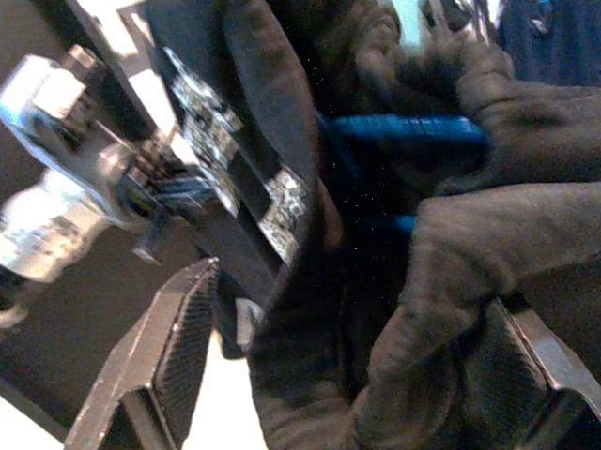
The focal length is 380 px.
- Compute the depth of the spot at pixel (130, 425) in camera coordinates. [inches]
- 2.7 in.
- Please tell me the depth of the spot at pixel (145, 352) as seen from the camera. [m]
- 0.074 m.
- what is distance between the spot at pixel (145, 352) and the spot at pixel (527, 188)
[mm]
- 88 mm.
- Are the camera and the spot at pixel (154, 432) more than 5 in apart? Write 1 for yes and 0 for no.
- 0
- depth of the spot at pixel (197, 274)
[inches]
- 4.0 in.
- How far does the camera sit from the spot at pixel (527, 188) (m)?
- 0.084 m.
